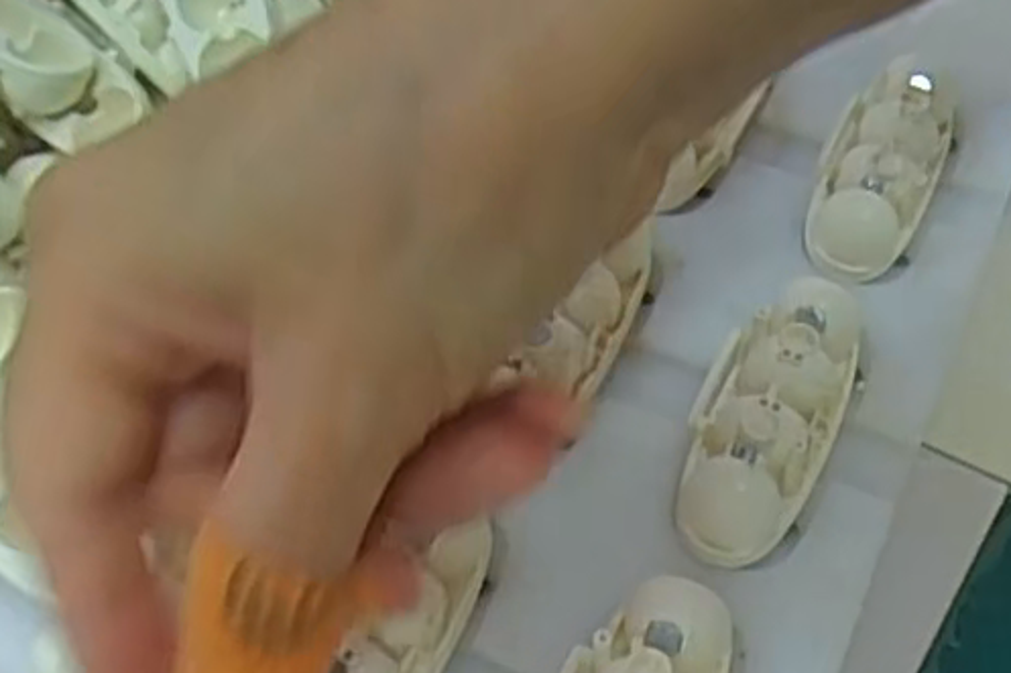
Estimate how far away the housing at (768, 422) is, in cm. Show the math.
Endpoints: (823, 277), (708, 563)
Real size ≈ 5.8 cm
Size in the image = √((823 - 708)² + (563 - 277)²) = 308 px
Focal length ≈ 1280 px
Depth = focal length × real size / size in the image = 1280 × 5.8 / 308 = 24.1 cm
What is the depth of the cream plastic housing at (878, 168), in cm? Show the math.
Endpoints: (914, 56), (824, 271)
Real size ≈ 5.1 cm
Size in the image = √((914 - 824)² + (271 - 56)²) = 233 px
Depth = focal length × real size / size in the image = 1280 × 5.1 / 233 = 28.0 cm
